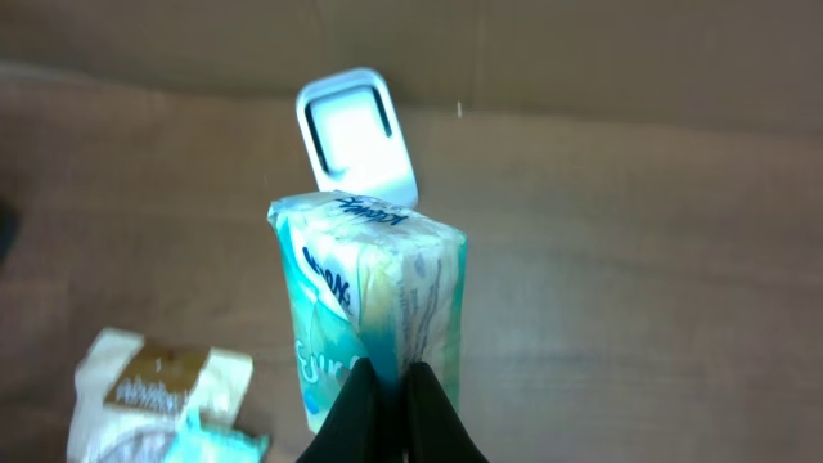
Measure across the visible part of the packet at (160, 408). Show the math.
Physical size ≈ 14.4 cm
Endpoints: (78, 393), (233, 422)
Size in pixels = √((233 - 78)² + (422 - 393)²) = 158 px
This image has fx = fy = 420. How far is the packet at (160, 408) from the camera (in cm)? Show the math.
Distance = focal length × physical size / size in pixels = 420 × 14.4 / 158 = 38.3 cm
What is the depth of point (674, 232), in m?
0.405
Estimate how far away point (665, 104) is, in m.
0.416
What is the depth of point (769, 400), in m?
0.348
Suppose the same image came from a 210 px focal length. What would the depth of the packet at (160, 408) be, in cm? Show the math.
Distance = focal length × physical size / size in pixels = 210 × 14.4 / 158 = 19.1 cm
